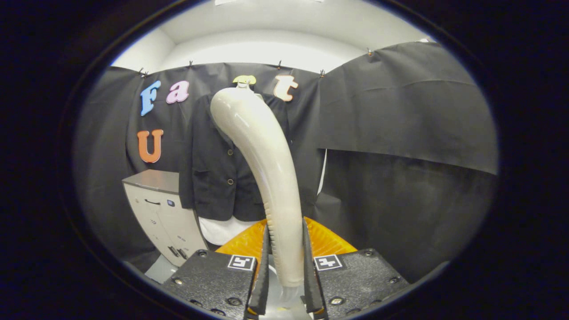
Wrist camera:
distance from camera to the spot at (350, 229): 0.809 metres
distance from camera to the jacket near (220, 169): 0.509 metres
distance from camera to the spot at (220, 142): 0.510 metres
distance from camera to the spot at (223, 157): 0.512 metres
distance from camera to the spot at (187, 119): 0.800 metres
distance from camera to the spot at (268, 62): 0.956 metres
